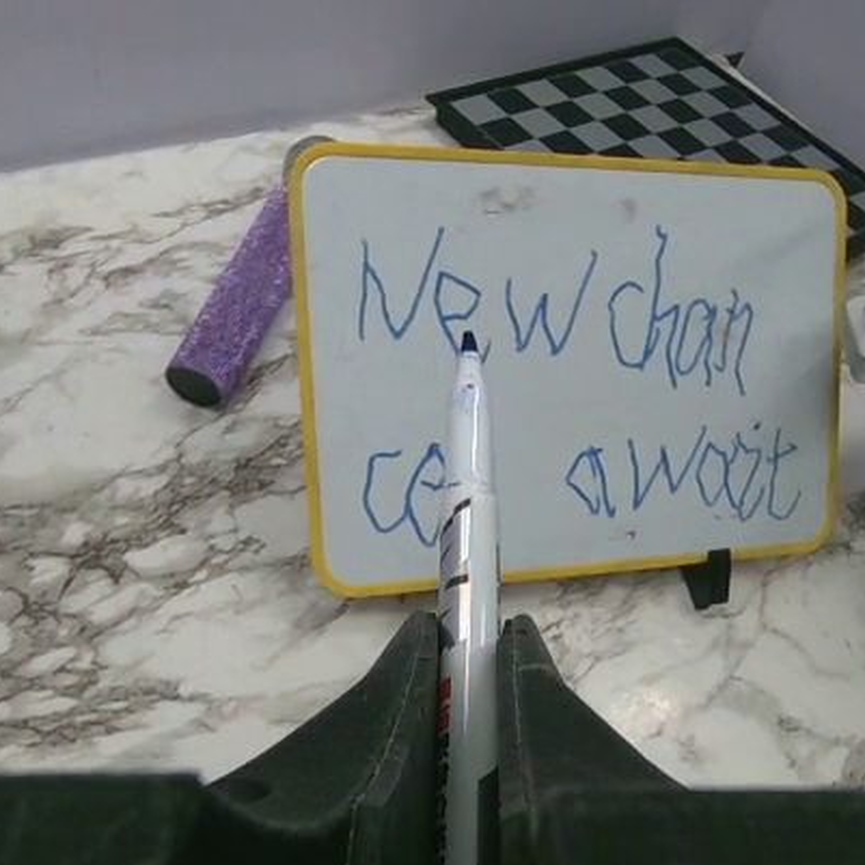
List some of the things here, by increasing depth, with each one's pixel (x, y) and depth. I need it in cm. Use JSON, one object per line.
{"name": "whiteboard with yellow frame", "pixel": [658, 339], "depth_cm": 44.3}
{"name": "purple glitter cylinder", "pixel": [210, 365], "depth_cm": 47.1}

